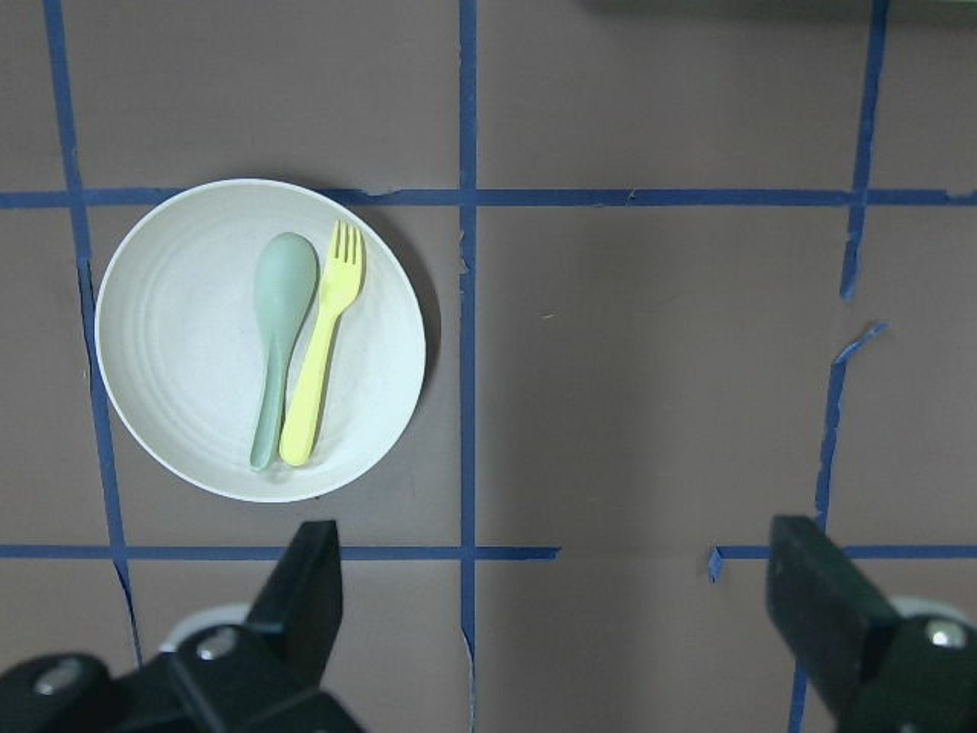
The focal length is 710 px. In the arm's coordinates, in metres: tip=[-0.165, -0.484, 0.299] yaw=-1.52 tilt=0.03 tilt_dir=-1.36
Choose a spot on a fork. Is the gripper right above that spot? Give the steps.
Fork: at (324, 367)
Going straight down, the gripper lands at: (517, 330)
Gap right in the picture ≈ -0.121 m
Gap up in the picture ≈ -0.019 m
Picture right, in the arm's axes = (cos(yaw), sin(yaw)) = (cos(-1.52), sin(-1.52)) = (0.051, -0.999)
Picture up, in the arm's axes = (-sin(yaw), cos(yaw)) = (0.999, 0.051)
Move = gap right × picture right + gap up × picture up = -0.121 × (0.051, -0.999) + (-0.019) × (0.999, 0.051) = (-0.025, 0.120) m
New position = tip + move = (-0.165, -0.484) + (-0.025, 0.120) = (-0.190, -0.364) m
Length of the move = √((-0.025)² + 0.120²) = 0.123 m
Lined up (within 0.02 m)? 0.123 ≥ 0.02, so no
